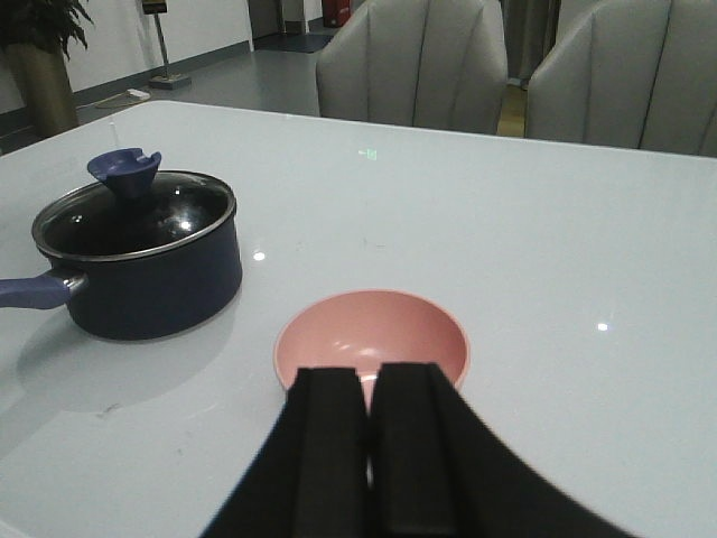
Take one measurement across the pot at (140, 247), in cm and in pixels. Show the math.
Physical span ~ 16.5 cm
Edges: (104, 336), (159, 152)
Span in the image = sqrt((159 - 104)**2 + (336 - 152)**2) = 192 px
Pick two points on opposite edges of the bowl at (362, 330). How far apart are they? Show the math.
Physical span ~ 13.1 cm
Edges: (275, 362), (461, 329)
Span in the image = sqrt((461 - 275)**2 + (362 - 329)**2) = 189 px
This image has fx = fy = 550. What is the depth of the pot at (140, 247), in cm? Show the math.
Distance = focal length * physical span / span in the image = 550 * 16.5 / 192 = 47.3 cm
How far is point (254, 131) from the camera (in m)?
0.961
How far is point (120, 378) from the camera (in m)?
0.444
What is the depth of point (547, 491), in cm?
7.2
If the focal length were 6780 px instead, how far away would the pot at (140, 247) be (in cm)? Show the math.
Distance = focal length * physical span / span in the image = 6780 * 16.5 / 192 = 582.7 cm
